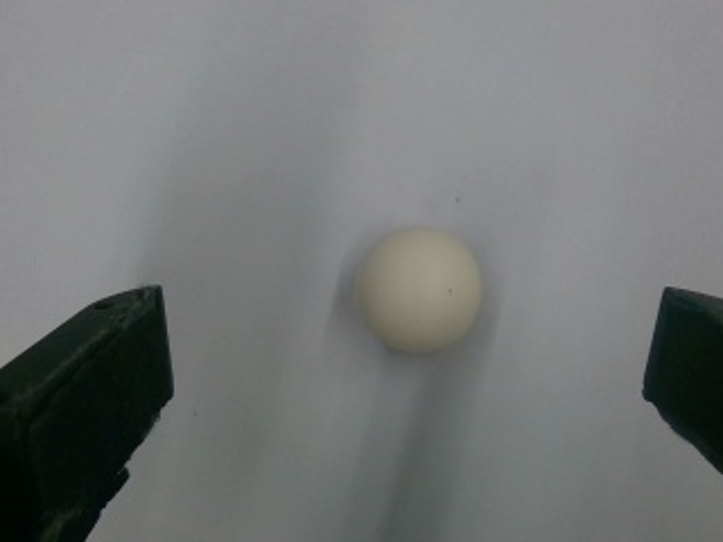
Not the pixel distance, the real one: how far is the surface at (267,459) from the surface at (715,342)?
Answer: 15.6 cm
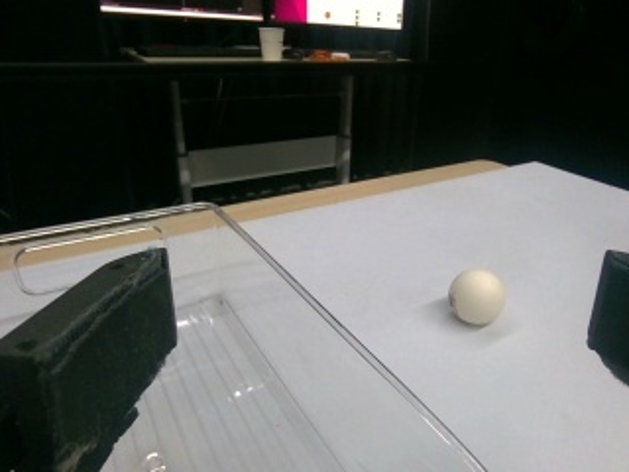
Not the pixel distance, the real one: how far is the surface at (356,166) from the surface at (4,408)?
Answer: 230.4 cm
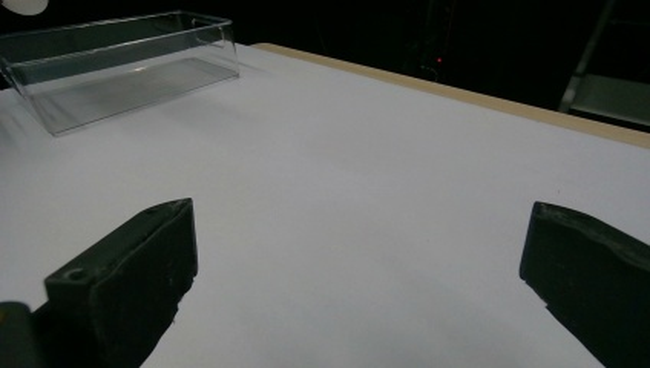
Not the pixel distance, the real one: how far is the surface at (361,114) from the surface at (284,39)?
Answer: 115.1 cm
